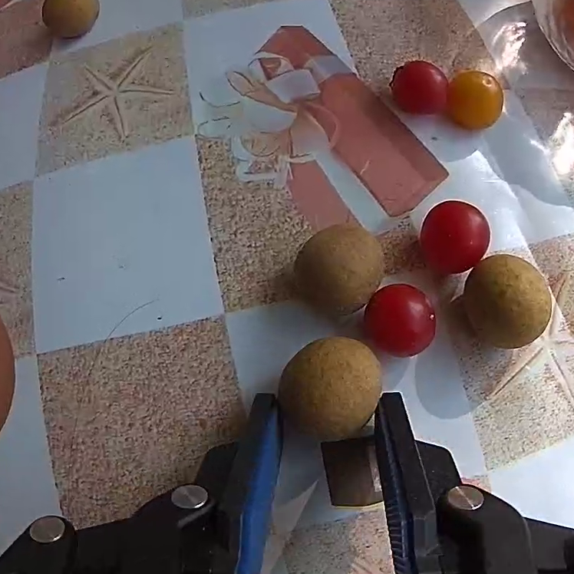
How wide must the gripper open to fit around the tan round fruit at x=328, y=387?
2.5 cm
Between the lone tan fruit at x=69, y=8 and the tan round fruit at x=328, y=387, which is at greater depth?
the lone tan fruit
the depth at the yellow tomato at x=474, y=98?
15.2 cm
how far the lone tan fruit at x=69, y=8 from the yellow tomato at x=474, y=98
16.9 cm
